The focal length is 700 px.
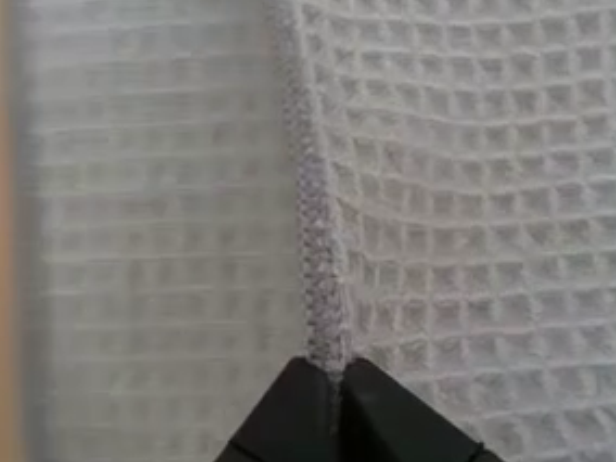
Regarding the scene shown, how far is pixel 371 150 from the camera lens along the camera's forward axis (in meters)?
0.139

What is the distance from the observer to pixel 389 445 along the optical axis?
0.252ft

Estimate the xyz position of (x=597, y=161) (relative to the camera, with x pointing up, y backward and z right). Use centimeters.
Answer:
(1.4, -14.4, 5.7)

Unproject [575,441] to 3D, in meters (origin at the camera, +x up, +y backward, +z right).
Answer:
(-0.039, -0.131, 0.050)

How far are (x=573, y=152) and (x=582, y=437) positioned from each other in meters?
0.055

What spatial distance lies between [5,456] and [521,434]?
107mm

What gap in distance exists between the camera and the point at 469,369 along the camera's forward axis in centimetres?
13.1

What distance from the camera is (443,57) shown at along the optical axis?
145 millimetres

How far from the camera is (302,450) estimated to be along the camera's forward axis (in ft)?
0.244

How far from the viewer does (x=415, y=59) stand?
0.144 metres

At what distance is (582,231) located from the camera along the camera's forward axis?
0.141m

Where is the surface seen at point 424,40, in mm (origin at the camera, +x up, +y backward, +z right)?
(38, -147, 23)

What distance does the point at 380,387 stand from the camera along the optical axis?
9.6 cm

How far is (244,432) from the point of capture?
79 mm

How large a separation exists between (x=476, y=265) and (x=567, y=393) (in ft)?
0.096
